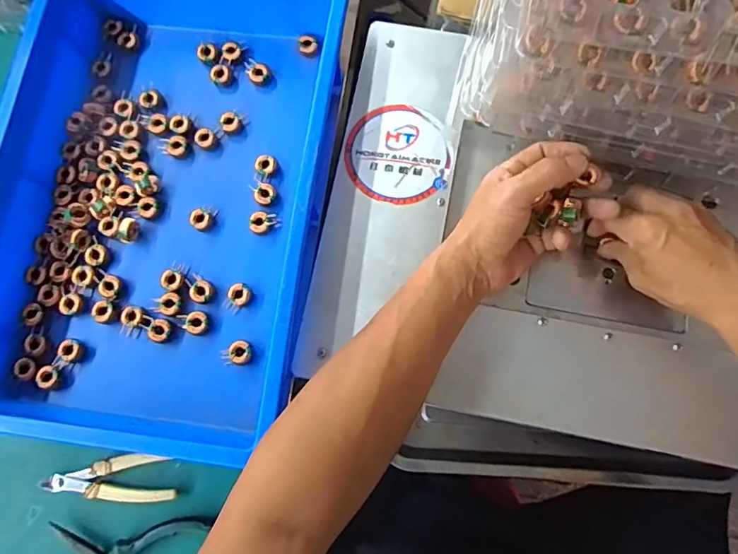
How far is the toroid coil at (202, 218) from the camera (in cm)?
49.6
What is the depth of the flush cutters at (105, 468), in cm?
44.9
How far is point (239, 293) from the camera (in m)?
0.469
